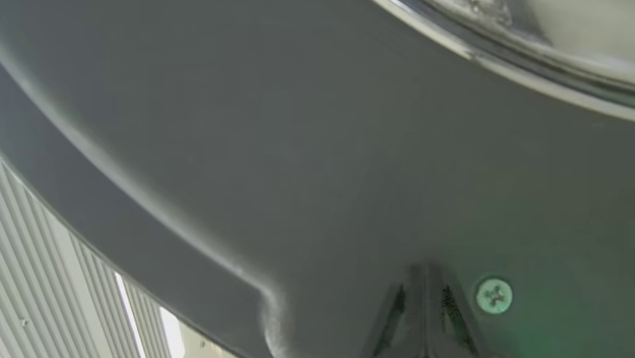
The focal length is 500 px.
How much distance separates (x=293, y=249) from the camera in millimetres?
109

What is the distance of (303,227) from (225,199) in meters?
0.018

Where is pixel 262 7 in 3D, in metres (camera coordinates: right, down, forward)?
(-0.011, -0.036, 0.110)

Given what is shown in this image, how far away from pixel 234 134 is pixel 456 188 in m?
0.049

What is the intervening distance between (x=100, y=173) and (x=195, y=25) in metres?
0.037

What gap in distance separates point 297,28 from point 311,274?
2.06 inches

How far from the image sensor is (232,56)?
4.37 inches

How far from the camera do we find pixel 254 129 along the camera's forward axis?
0.362 ft

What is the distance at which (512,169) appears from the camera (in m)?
0.102

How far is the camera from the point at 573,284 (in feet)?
0.323

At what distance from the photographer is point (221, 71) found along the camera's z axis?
0.111m

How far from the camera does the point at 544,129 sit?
103 millimetres

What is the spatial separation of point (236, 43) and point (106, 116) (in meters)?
0.031

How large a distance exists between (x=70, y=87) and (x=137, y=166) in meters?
0.022

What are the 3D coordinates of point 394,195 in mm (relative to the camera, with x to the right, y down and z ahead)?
(16, 4, 105)

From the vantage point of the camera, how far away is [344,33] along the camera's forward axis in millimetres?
109

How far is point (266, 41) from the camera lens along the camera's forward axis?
110mm

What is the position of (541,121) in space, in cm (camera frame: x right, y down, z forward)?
(4.9, -1.3, 10.3)
